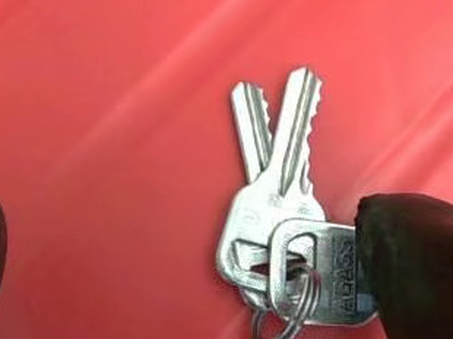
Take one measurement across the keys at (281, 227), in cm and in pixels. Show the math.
Physical size ≈ 4.6 cm
Opposite edges: (246, 84), (305, 325)
Size in the image = √((305 - 246)² + (325 - 84)²) = 248 px
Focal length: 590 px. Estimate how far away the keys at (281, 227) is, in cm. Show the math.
Distance = focal length · physical size / size in the image = 590 · 4.6 / 248 = 10.9 cm
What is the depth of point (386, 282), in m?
0.09
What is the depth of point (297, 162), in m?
0.11
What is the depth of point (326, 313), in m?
0.10
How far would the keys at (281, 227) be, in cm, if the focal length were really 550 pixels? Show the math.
Distance = focal length · physical size / size in the image = 550 · 4.6 / 248 = 10.2 cm
